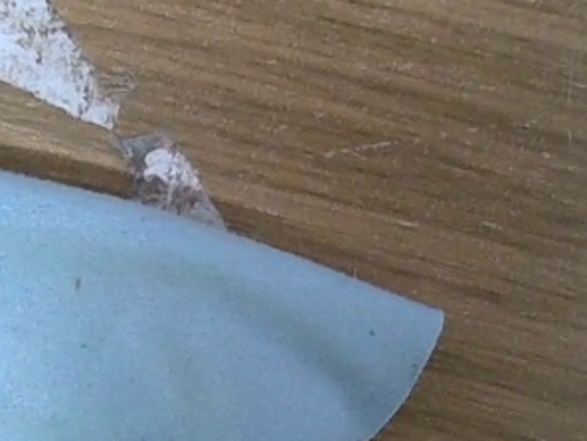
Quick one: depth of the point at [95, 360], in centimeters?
8.6 centimeters.
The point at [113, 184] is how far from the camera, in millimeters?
85 millimeters.
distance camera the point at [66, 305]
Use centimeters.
8.4 centimeters.
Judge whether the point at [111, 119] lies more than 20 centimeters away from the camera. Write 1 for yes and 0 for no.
0
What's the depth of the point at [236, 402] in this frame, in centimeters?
8.6 centimeters.
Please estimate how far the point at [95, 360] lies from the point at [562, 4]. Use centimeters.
6.2 centimeters.
